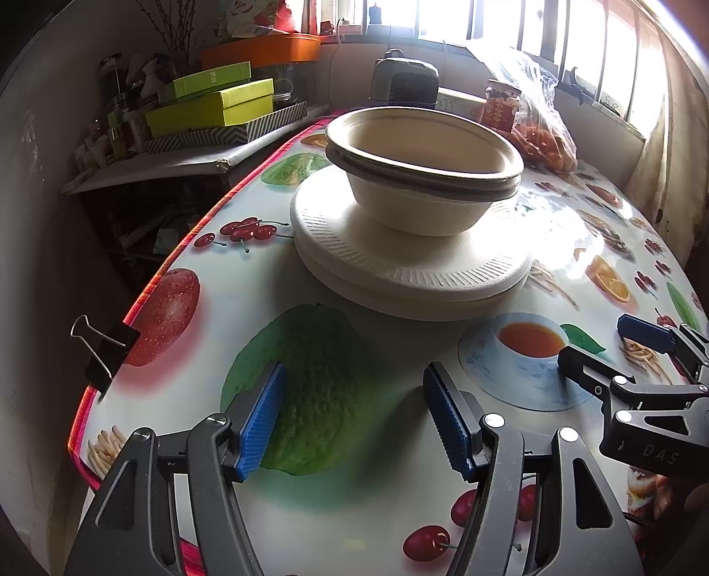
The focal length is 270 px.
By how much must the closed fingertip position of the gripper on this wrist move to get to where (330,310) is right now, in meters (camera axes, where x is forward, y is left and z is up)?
(0.022, 0.012, 0.027)

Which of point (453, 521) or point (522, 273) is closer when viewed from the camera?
point (453, 521)

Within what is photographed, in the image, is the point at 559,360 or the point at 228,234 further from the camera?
the point at 228,234

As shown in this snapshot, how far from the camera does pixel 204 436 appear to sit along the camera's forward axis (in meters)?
0.065

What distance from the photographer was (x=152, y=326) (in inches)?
5.55

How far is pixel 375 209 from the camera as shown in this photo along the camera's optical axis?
6.25 inches

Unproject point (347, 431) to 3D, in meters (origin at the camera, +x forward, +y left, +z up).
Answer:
(0.109, 0.002, -0.059)

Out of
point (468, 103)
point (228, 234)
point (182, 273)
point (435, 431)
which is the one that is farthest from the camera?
point (468, 103)

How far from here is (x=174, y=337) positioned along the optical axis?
0.137 m

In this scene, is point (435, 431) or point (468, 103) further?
point (468, 103)

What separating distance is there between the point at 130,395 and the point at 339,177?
218mm

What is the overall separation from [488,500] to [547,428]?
0.302ft

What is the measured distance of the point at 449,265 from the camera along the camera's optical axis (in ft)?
0.503

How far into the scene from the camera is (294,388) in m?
0.122

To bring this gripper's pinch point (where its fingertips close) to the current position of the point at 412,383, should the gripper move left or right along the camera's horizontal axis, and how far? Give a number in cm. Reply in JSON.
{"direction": "right", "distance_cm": 2.9}

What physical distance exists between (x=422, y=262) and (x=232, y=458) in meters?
0.136

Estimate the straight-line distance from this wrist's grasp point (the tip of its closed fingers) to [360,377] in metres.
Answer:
0.007

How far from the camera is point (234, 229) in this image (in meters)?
0.200

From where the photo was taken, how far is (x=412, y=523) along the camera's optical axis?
8.0 centimetres

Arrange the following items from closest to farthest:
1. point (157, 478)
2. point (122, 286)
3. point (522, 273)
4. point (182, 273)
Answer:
1. point (157, 478)
2. point (522, 273)
3. point (182, 273)
4. point (122, 286)

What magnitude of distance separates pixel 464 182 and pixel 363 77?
0.708m

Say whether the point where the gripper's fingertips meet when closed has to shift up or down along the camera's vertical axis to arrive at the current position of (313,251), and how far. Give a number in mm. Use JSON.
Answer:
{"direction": "up", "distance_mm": 60}

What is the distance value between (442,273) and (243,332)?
115 mm

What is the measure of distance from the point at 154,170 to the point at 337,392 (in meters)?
0.504

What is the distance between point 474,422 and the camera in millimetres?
75

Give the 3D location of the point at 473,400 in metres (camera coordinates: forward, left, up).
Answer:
(0.088, -0.044, -0.038)

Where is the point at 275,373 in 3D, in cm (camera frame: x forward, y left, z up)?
(10.7, 3.2, -3.2)
